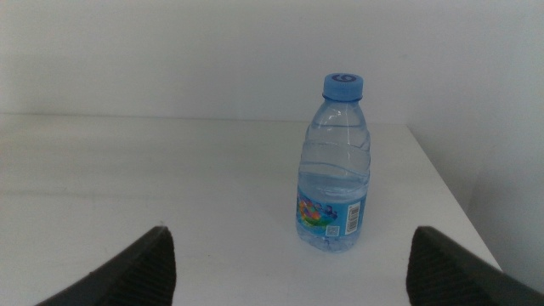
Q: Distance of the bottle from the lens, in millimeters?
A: 326 millimetres or so.
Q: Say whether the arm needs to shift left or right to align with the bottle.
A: I'm going with right.
